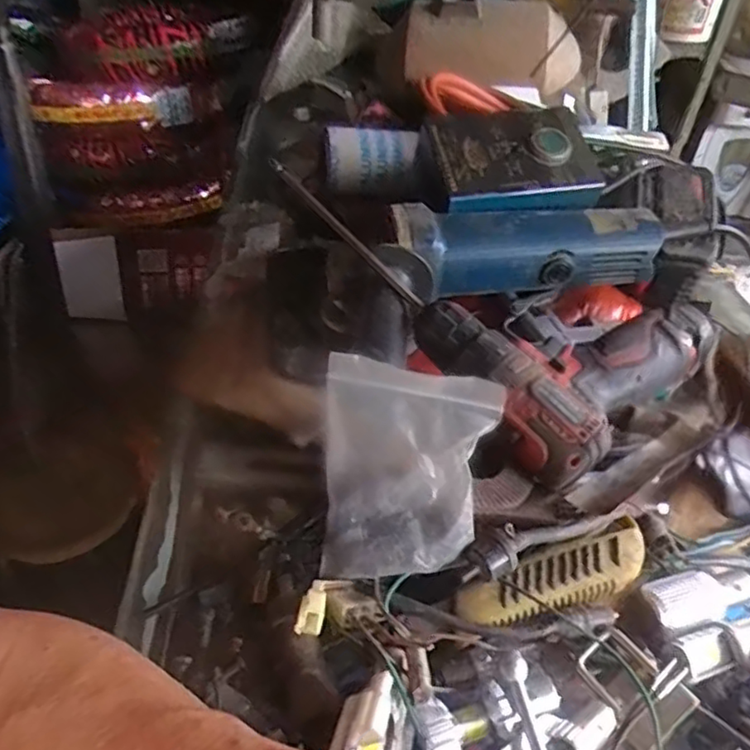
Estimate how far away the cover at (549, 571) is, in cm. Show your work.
Edges: (455, 613), (645, 546)
Actual size ~ 11.2 cm
Size in pixels = sqrt((645 - 455)**2 + (613 - 546)**2) = 201 px
Focal length ~ 630 px
Distance = focal length * actual size / size in pixels = 630 * 11.2 / 201 = 35.1 cm
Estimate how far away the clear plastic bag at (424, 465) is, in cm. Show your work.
Edges: (368, 357), (368, 579)
Actual size ~ 12.1 cm
Size in pixels = 579 - 357 = 222 px
Distance = focal length * actual size / size in pixels = 630 * 12.1 / 222 = 34.3 cm
